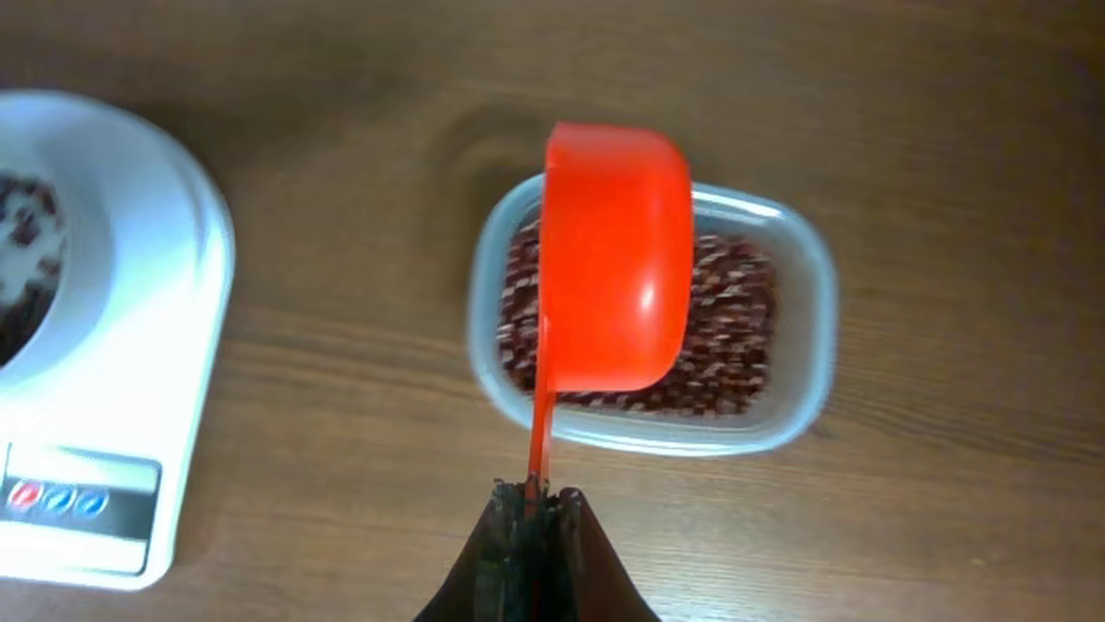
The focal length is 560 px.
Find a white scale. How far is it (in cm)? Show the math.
Location: (106, 379)
Opposite edges: (117, 111), (117, 588)
Span in the image = 588 - 111 = 477 px
Real span ≈ 22.5 cm
Distance from the camera = focal length × real span / span in the image = 560 × 22.5 / 477 = 26.4 cm
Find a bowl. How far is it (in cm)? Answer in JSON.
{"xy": [734, 213], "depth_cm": 26.3}
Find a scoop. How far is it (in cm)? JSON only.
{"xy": [615, 206], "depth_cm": 9.8}
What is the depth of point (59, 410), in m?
0.26
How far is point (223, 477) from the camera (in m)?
0.28
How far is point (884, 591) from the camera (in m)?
0.32
